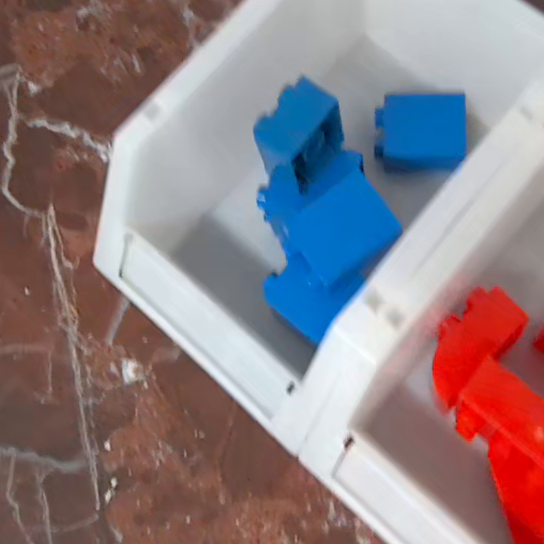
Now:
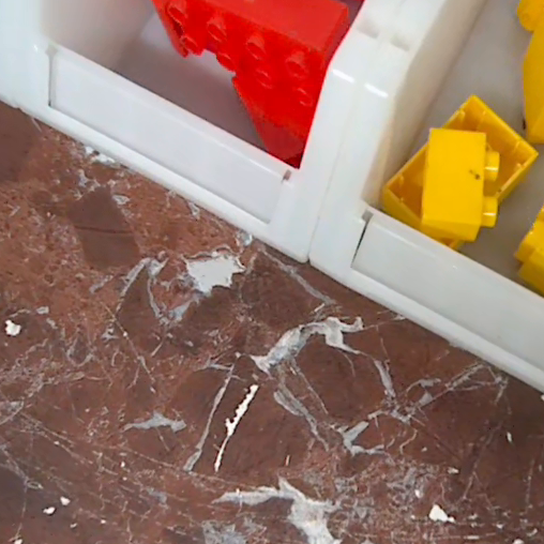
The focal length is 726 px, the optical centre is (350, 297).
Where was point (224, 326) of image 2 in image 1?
out of view
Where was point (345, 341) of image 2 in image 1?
out of view
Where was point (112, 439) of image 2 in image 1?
out of view
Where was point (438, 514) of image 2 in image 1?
out of view
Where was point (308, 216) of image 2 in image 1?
out of view
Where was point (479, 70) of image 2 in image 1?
out of view
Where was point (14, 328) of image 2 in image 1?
out of view
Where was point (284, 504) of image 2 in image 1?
out of view
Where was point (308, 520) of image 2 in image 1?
out of view
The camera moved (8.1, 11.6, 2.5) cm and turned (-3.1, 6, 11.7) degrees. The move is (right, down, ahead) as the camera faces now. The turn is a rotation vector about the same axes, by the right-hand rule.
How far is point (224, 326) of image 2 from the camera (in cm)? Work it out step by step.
Same point in image 1: out of view, so can't triangulate
Depth: about 27.4 cm
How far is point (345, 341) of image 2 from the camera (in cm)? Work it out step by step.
Same point in image 1: out of view, so can't triangulate
Depth: about 27.1 cm
